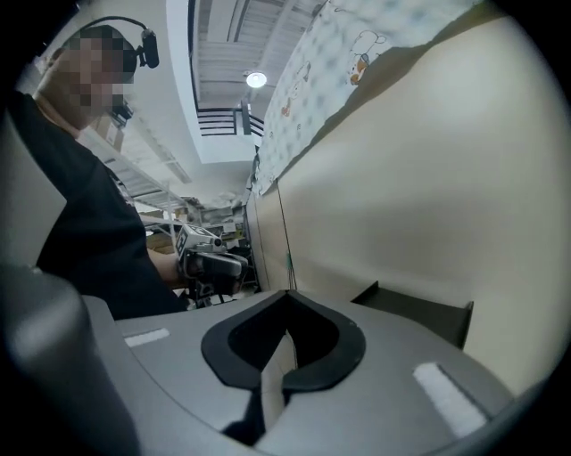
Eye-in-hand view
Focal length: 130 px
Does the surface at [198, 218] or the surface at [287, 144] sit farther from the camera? The surface at [198, 218].
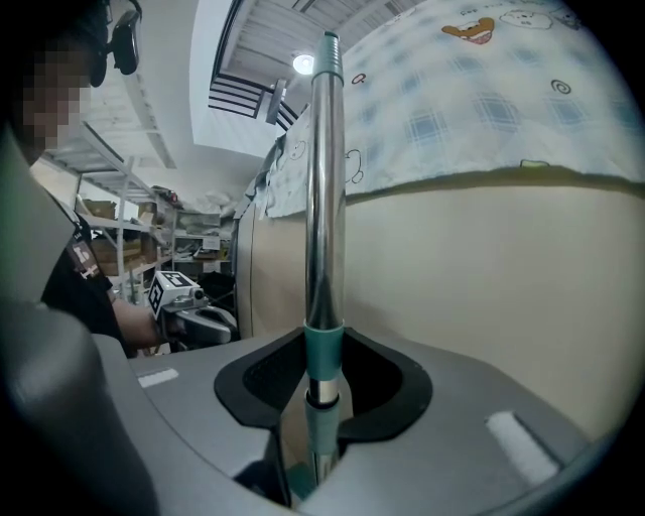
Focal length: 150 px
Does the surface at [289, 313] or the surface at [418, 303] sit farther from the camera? The surface at [289, 313].
